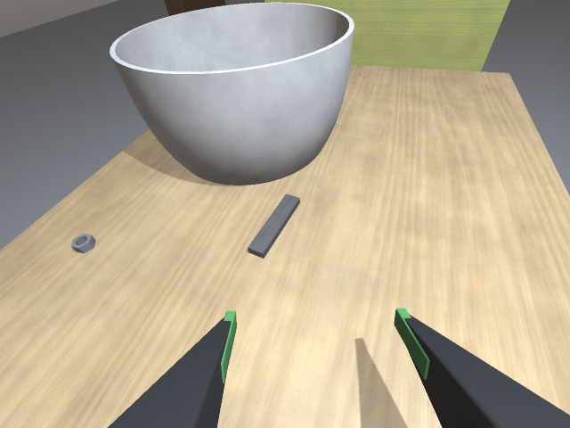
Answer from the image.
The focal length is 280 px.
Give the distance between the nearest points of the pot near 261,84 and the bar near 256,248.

27 mm

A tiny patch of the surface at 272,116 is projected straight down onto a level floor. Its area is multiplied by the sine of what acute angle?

4 deg

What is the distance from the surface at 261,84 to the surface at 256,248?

133 mm

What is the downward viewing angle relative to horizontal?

46 deg

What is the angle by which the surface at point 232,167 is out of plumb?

17 deg

